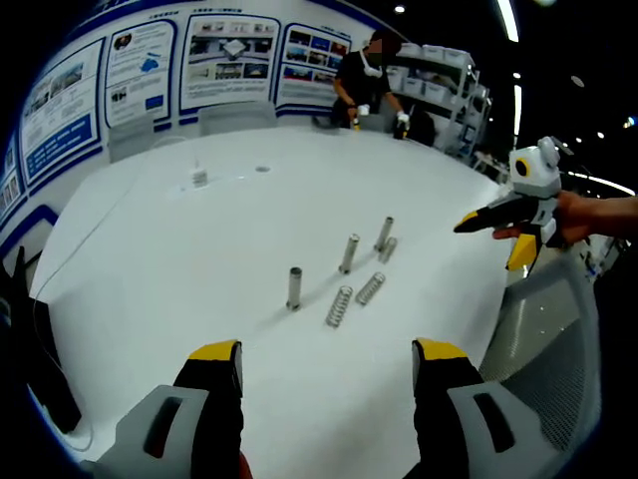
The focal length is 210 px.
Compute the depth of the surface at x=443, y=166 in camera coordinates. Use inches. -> 39.7 inches
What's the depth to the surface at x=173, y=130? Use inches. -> 54.6 inches
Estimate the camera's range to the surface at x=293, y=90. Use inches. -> 74.6 inches
